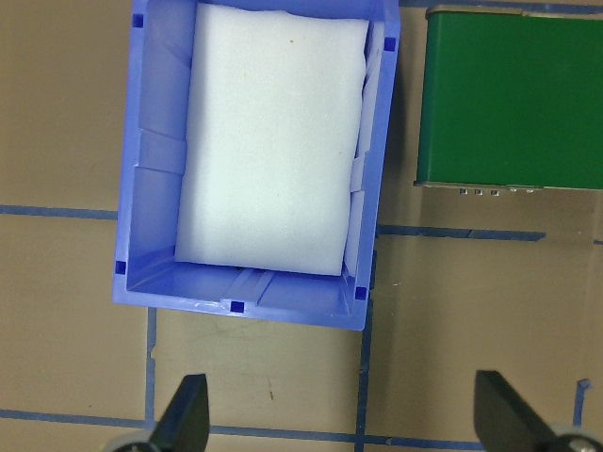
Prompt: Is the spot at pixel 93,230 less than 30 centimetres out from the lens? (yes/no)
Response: No.

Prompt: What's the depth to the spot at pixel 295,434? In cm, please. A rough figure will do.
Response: 49 centimetres, roughly.

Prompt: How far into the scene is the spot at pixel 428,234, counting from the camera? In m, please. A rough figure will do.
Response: That's 0.46 metres.

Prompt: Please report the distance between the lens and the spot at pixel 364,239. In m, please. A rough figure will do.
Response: Estimated at 0.33 metres.

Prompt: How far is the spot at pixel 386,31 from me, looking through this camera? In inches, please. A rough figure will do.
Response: I'd say 13 inches.

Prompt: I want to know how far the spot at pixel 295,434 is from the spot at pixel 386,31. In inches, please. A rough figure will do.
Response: Just about 16 inches.

